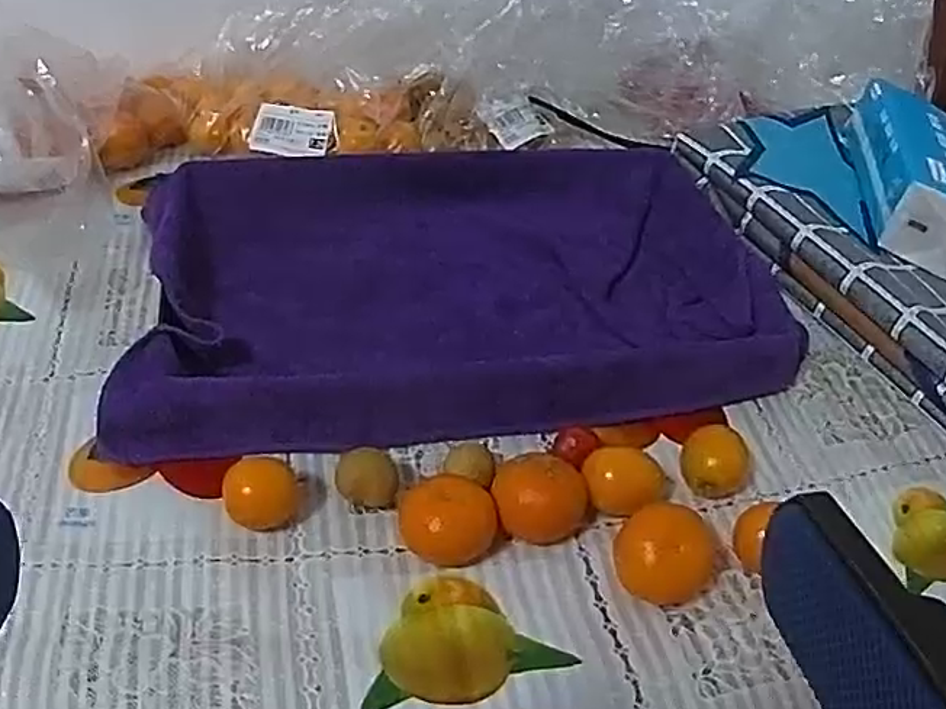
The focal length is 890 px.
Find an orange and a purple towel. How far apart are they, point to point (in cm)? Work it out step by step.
Orange: pixel (444, 516), depth ≈ 35.1 cm
Purple towel: pixel (379, 300), depth ≈ 49.8 cm
Gap in the image plane ≈ 8.4 cm
Depth gap = 49.8 − 35.1 = 14.7 cm
Straight-line distance = √(gap in the image plane² + depth gap²) = √(8.4² + 14.7²) = 16.9 cm
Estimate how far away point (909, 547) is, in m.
0.358
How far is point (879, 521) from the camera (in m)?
0.373
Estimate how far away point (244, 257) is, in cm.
52.8
